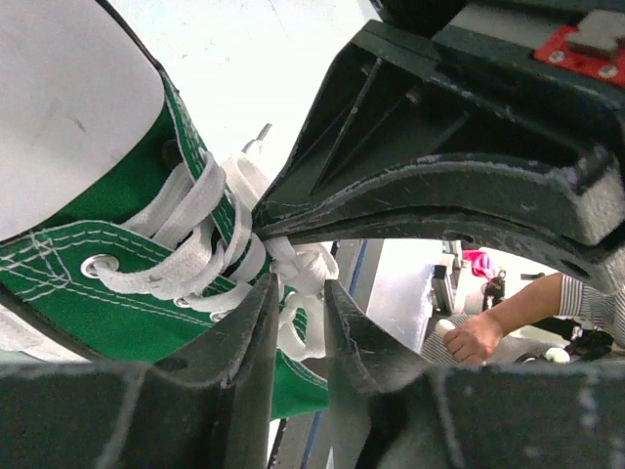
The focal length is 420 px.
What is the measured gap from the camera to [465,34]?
93 millimetres

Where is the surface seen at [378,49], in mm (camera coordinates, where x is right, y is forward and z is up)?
(20, 130, 57)

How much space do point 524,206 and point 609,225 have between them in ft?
0.053

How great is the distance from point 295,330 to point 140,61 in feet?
0.362

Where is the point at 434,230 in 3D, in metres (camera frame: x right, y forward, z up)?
(0.037, 0.129, 0.001)

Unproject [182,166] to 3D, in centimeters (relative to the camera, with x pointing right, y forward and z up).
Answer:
(-4.2, 13.3, 2.2)

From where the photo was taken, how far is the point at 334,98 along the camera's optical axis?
6.00 inches

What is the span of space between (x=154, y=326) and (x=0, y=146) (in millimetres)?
78

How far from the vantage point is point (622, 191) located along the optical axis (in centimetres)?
8.2

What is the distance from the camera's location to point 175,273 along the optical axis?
12.1 cm

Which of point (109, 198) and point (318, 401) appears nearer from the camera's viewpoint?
point (109, 198)

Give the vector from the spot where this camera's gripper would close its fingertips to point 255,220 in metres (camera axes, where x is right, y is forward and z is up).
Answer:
(-0.017, 0.012, 0.024)

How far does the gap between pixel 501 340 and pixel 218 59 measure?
891 mm

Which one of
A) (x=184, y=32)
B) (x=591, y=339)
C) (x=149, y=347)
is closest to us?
(x=149, y=347)

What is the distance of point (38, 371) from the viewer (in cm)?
3.3

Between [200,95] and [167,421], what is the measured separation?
17.8cm

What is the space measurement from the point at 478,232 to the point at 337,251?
262 millimetres

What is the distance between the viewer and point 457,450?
0.138 ft

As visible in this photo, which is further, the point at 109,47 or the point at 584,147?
the point at 109,47

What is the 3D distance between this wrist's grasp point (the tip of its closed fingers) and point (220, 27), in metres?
0.138

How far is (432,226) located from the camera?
0.411 feet

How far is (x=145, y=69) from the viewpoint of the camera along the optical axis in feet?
0.393

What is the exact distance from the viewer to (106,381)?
38 mm

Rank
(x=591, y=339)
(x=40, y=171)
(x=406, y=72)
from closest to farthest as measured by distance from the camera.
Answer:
(x=40, y=171), (x=406, y=72), (x=591, y=339)

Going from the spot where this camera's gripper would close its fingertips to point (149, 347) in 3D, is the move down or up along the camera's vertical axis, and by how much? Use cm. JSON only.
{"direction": "down", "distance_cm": 2.2}

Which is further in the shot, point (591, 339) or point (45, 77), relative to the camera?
point (591, 339)

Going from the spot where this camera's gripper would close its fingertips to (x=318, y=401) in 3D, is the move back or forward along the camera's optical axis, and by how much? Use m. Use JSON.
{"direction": "forward", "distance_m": 0.085}
